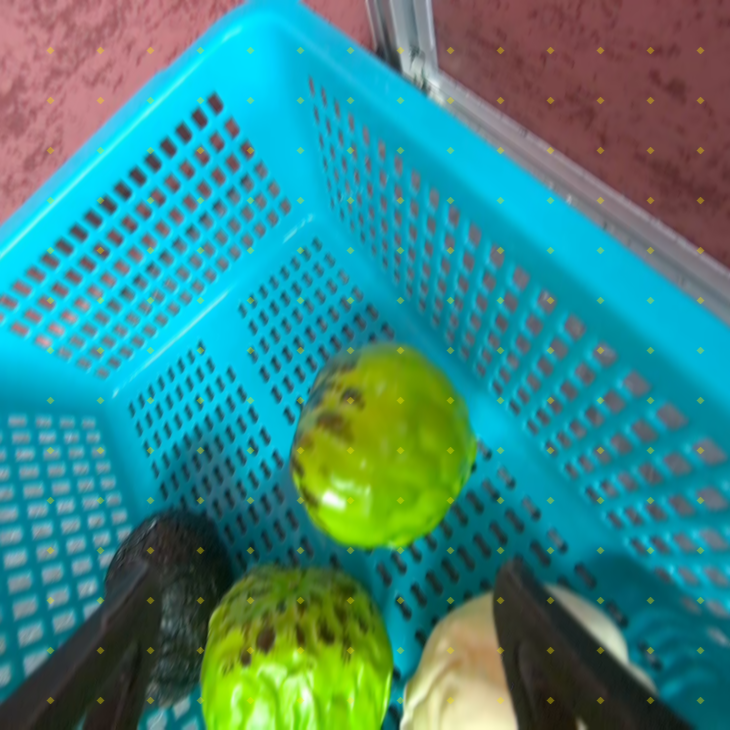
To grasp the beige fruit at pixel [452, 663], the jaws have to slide right.
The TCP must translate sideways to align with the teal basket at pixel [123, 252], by 109 millimetres to the left.
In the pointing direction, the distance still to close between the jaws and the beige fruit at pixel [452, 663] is 15 millimetres.
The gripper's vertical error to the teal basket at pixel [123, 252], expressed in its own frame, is 31 millimetres up.
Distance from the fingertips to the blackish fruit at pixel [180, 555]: 115 millimetres.
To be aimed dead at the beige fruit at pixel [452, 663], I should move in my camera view down.
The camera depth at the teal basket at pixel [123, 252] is 233 millimetres.
